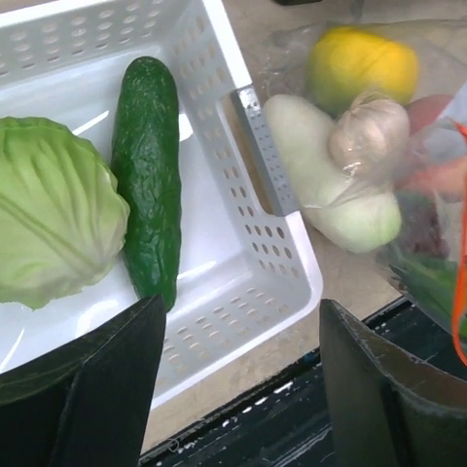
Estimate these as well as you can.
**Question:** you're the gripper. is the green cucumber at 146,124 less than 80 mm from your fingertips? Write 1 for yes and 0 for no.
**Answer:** 0

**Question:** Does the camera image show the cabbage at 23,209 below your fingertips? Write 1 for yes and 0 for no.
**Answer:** 0

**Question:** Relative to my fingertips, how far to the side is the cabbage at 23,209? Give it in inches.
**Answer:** Left by 4.0 in

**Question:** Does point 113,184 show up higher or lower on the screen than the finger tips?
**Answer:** Higher

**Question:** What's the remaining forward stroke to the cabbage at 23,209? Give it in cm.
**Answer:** 5.5 cm

